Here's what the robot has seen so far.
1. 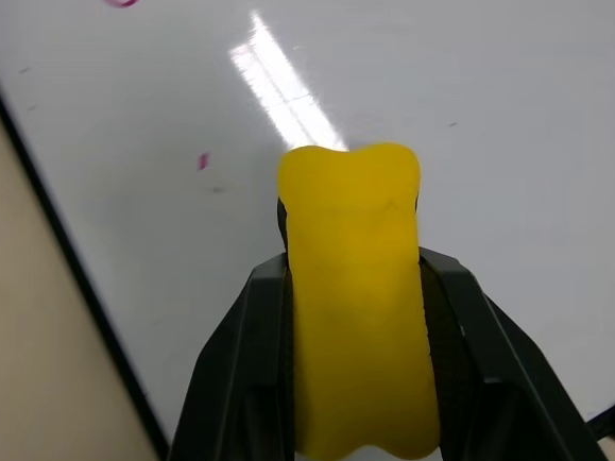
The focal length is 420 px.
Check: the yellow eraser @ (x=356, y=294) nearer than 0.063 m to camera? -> no
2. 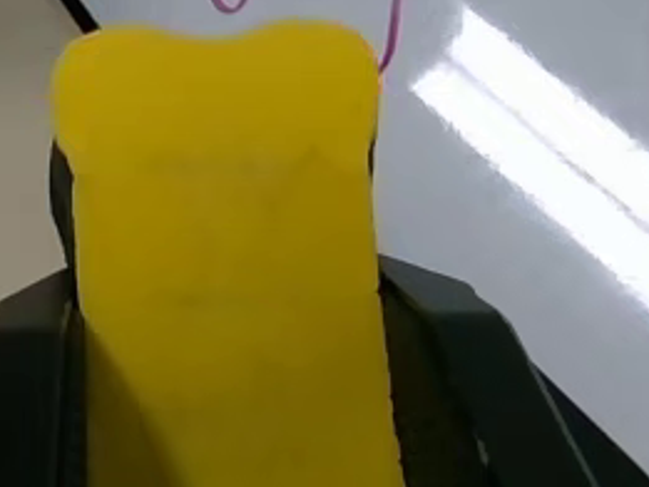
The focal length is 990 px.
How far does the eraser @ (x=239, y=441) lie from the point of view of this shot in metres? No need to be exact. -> 0.08
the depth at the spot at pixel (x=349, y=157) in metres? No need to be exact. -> 0.09
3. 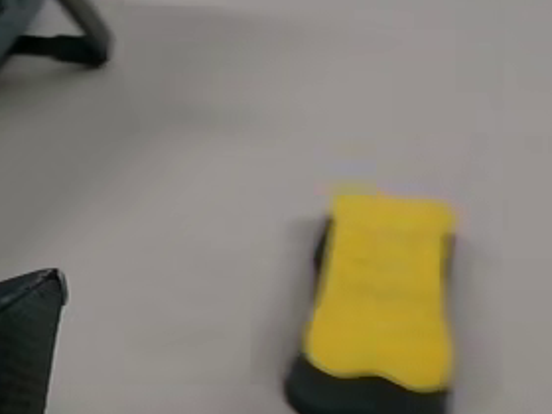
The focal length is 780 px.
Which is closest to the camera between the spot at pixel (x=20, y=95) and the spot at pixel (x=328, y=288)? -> spot at pixel (x=328, y=288)
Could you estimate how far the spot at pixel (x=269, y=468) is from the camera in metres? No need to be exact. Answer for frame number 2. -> 0.08
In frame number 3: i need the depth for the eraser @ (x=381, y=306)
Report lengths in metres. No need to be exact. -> 0.19
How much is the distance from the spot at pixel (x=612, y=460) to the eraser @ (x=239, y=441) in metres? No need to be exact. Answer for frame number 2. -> 0.03
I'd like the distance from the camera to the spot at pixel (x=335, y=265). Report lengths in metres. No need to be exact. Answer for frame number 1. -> 0.08
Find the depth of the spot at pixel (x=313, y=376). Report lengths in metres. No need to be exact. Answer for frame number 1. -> 0.08
